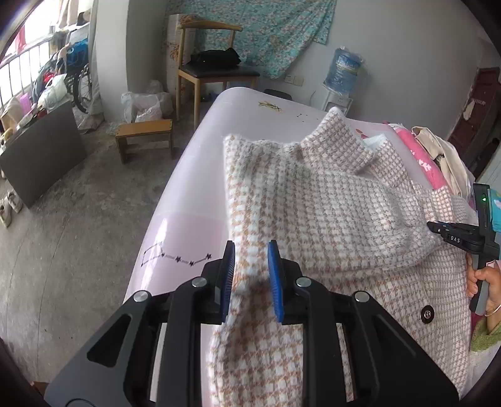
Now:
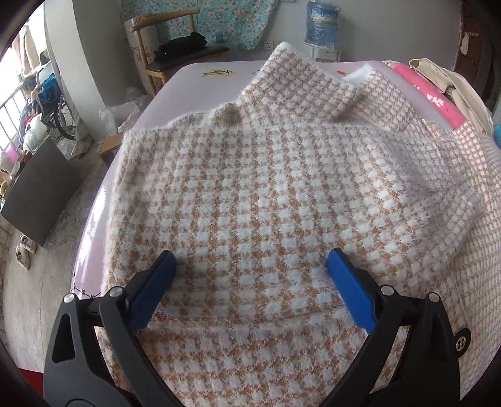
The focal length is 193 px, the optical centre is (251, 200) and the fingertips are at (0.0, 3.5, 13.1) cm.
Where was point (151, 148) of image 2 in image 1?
[257, 156]
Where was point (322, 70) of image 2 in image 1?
[356, 137]
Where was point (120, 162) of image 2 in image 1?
[231, 155]
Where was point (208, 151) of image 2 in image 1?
[295, 175]
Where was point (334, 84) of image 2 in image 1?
[360, 148]
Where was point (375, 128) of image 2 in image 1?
[381, 183]
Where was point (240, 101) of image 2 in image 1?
[303, 144]
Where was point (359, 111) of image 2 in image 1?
[371, 169]
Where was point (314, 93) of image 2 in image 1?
[348, 152]
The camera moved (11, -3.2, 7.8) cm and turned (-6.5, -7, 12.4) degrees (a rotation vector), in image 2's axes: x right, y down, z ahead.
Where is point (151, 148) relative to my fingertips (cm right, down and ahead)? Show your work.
Match in image 1: (257, 156)
Lens distortion: too large to triangulate
Depth by eye: about 15.4 cm
Right of the camera: about -9.1 cm
Down from the camera: about -4.7 cm
From the fingertips = (right, down, depth) - fingertips = (-9.1, -4.7, 15.4) - (0.0, 3.5, 13.1) = (-9.1, -8.2, 2.3) cm
Would the fingertips close on that exact spot? no
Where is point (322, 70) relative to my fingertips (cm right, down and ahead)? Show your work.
Match in image 1: (356, 137)
Lens distortion: too large to triangulate
Depth by eye: about 18.6 cm
Right of the camera: about 8.8 cm
Down from the camera: about -15.9 cm
From the fingertips = (right, down, depth) - fingertips = (8.8, -15.9, 18.6) - (0.0, 3.5, 13.1) = (8.8, -19.4, 5.5) cm
Would the fingertips close on that exact spot? no
